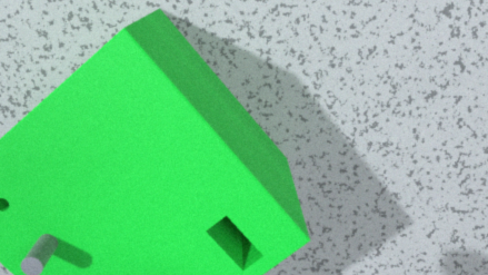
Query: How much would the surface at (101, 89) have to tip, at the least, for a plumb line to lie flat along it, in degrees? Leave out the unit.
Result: 90
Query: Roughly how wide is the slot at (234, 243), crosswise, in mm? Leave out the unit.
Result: 8
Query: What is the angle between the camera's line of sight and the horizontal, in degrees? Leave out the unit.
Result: 73
